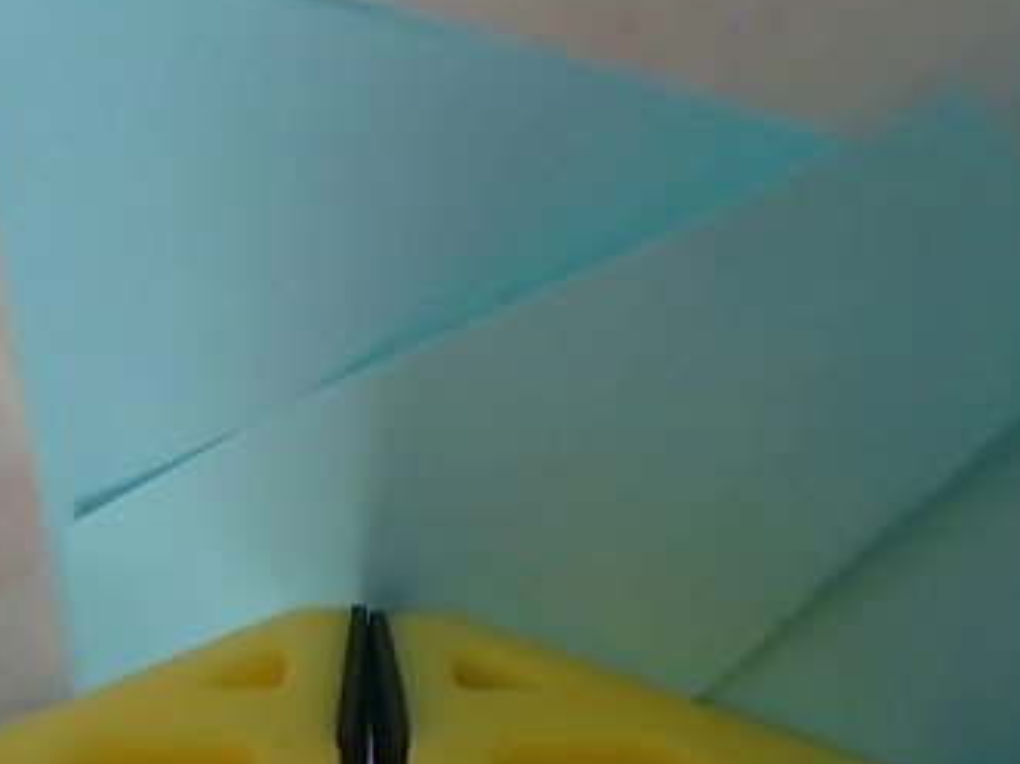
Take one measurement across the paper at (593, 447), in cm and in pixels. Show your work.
Physical span ≈ 2.6 cm
Edges: (526, 301), (703, 684)
Span in the image = sqrt((703 - 526)^2 + (684 - 301)^2) = 422 px
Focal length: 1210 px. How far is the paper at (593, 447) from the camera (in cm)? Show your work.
Distance from the camera = focal length * physical span / span in the image = 1210 * 2.6 / 422 = 7.5 cm
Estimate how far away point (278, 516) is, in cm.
9.7
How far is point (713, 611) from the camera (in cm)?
7.0
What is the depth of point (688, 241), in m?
0.063
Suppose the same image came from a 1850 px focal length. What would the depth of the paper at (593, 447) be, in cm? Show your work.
Distance from the camera = focal length * physical span / span in the image = 1850 * 2.6 / 422 = 11.4 cm
